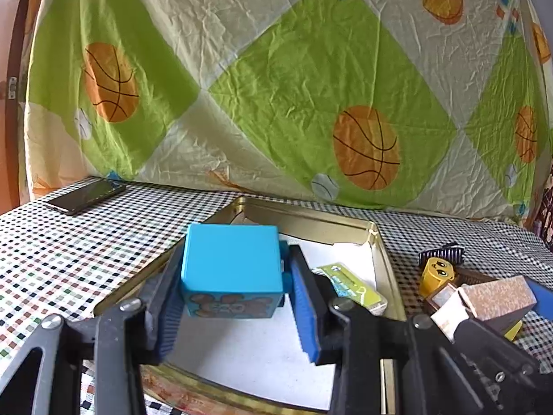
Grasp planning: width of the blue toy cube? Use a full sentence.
The real width of the blue toy cube is roughly 1.5 inches.
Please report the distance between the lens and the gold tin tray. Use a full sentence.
Seen from the camera, the gold tin tray lies at a depth of 14.3 inches.
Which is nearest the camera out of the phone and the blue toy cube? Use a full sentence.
Between the phone and the blue toy cube, the one that comes first in depth is the blue toy cube.
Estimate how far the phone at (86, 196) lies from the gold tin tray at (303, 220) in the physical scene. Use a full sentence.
The distance from the gold tin tray to the phone is 14.1 inches.
